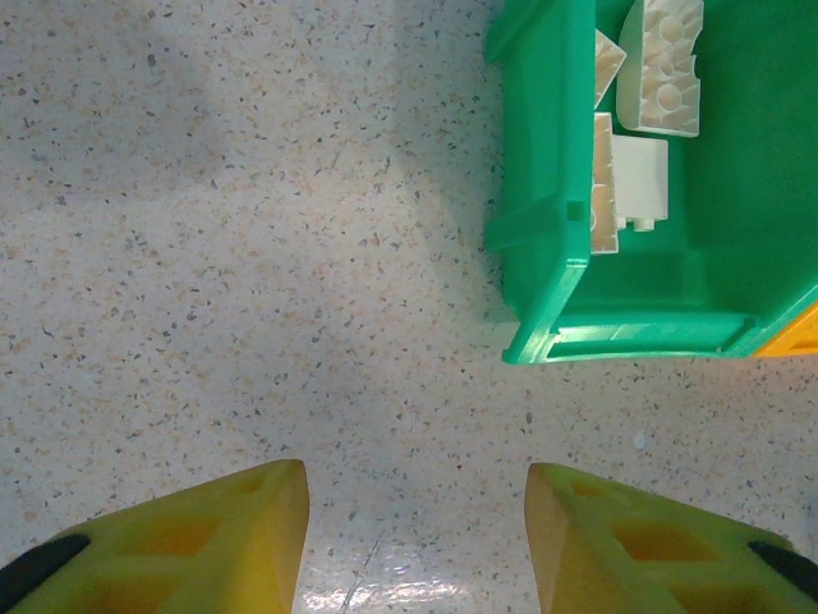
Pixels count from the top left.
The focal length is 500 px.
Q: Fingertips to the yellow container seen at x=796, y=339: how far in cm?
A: 21.8 centimeters
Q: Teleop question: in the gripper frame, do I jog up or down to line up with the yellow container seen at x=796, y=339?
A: down
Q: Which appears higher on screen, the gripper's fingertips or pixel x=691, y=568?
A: the gripper's fingertips
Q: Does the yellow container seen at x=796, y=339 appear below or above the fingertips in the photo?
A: above
